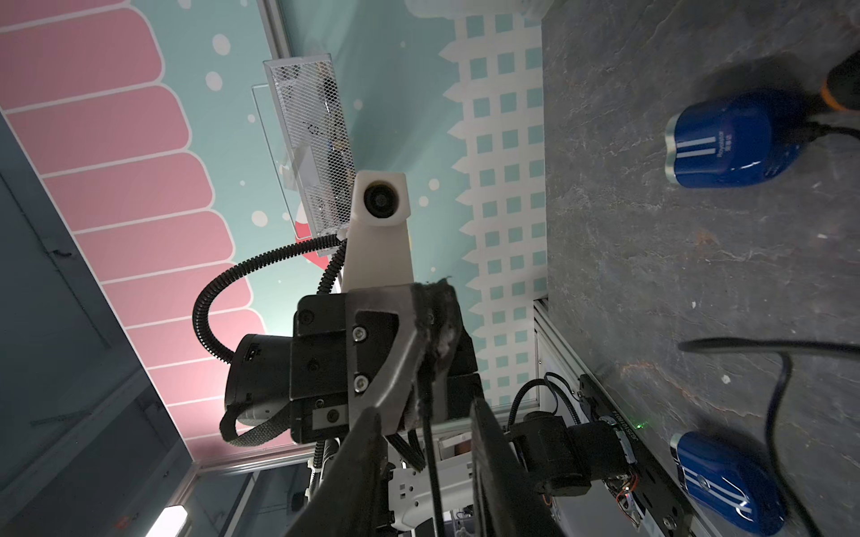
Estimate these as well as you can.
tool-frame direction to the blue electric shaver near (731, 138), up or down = up
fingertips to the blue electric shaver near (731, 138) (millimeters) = 246
